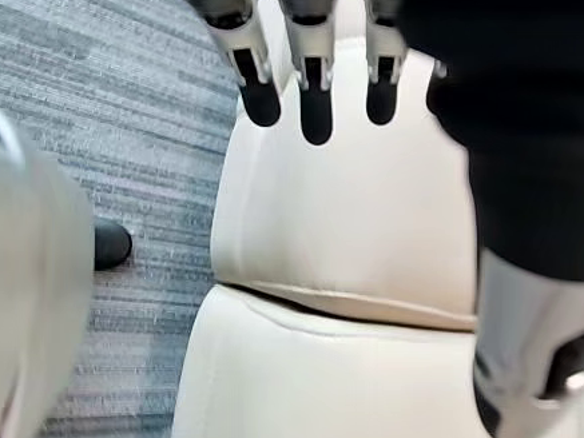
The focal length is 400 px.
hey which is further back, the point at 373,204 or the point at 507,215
point at 373,204

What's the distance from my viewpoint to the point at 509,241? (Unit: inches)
2.5

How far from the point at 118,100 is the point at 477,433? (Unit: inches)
22.4

